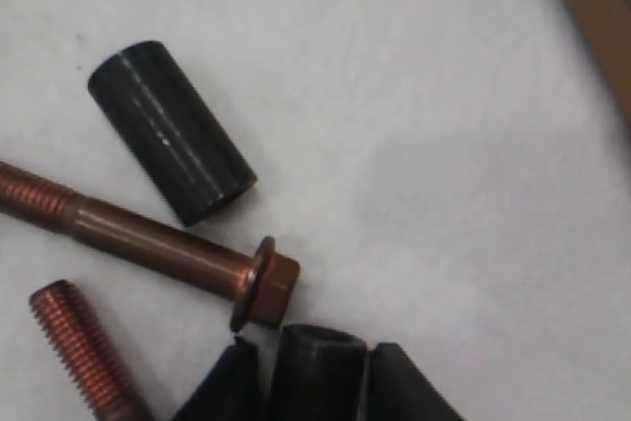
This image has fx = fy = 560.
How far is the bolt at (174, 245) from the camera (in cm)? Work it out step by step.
True size ≈ 6.3 cm
Opposite edges: (5, 162), (288, 301)
Size in the image = √((288 − 5)² + (301 − 162)²) = 315 px
Distance from the camera = focal length × true size ÷ size in the image = 560 × 6.3 ÷ 315 = 11.2 cm
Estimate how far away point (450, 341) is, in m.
0.126
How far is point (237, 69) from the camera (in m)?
0.122
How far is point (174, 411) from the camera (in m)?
0.120
